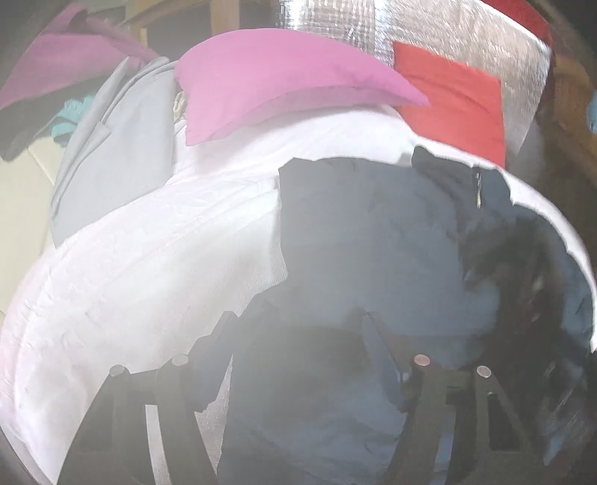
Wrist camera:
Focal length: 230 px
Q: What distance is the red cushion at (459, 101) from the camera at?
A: around 416 mm
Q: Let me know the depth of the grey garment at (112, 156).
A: around 263 mm
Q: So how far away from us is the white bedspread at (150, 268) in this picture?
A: around 195 mm
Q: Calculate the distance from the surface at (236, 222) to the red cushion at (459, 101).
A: around 689 mm
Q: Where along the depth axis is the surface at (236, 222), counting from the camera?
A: around 232 mm
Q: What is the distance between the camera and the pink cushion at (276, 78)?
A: around 219 mm
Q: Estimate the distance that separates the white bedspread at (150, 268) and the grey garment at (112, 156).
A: around 249 mm
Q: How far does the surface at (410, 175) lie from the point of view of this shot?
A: around 268 mm
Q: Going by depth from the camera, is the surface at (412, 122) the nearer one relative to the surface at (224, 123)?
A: no
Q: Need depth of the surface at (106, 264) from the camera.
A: around 204 mm
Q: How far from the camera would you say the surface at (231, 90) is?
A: around 212 mm
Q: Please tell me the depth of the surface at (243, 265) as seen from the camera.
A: around 200 mm
